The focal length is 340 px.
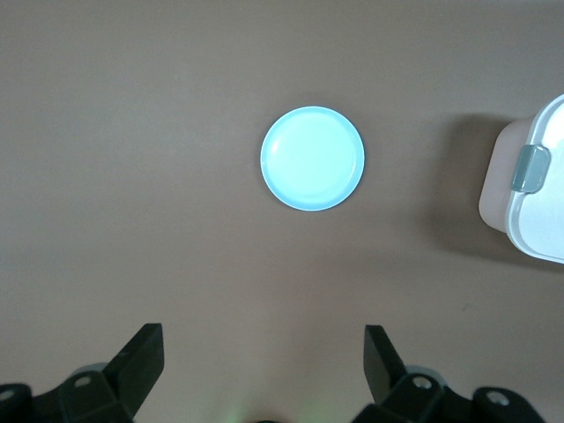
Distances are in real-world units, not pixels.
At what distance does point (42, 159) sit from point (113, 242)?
0.678 feet

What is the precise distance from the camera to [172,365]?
2.311 feet

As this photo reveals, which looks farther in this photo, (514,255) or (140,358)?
(514,255)

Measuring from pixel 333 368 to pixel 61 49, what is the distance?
2.630 ft

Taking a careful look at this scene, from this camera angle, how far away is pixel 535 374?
2.213 feet

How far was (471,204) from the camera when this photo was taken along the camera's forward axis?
0.631 metres

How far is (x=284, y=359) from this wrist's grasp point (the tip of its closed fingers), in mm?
577

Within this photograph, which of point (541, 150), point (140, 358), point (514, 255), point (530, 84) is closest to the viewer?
point (140, 358)

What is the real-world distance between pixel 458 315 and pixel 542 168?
327 mm

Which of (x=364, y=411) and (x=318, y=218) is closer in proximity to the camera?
(x=364, y=411)

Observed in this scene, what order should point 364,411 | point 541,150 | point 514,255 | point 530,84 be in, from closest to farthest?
1. point 364,411
2. point 541,150
3. point 530,84
4. point 514,255

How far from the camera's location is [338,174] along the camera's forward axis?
62.7cm

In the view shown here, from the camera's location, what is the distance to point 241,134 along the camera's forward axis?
2.067ft

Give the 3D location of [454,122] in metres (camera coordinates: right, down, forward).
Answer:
(0.305, -0.166, 0.611)

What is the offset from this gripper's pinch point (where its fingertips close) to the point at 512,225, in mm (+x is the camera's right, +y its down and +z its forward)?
(336, -48, 321)

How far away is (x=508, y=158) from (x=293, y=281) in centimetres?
42.2

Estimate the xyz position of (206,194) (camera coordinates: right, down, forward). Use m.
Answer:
(-0.148, -0.040, 0.649)

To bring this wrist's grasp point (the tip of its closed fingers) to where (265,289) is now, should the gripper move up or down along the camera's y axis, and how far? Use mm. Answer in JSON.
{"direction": "down", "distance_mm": 84}

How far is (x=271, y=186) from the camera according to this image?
24.66 inches

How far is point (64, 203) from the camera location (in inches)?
26.11

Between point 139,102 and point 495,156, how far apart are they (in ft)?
2.114

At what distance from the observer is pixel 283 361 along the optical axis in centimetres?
69.3

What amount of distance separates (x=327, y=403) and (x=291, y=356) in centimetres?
12.8

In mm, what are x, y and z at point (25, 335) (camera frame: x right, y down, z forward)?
(-543, 251, 708)

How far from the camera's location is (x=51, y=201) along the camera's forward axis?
66.4 cm

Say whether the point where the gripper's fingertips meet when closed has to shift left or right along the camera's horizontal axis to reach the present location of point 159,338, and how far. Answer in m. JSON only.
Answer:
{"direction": "left", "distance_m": 0.044}

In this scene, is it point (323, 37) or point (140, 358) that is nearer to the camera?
point (140, 358)
